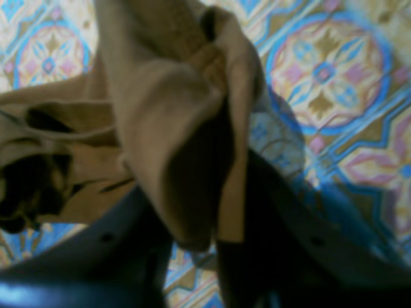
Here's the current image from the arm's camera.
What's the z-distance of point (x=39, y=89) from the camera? 193mm.
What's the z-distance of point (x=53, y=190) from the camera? 183mm.
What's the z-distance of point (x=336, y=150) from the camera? 169mm.
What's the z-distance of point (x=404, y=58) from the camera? 161mm.
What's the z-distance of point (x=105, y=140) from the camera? 172mm.
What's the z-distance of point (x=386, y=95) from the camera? 163mm.
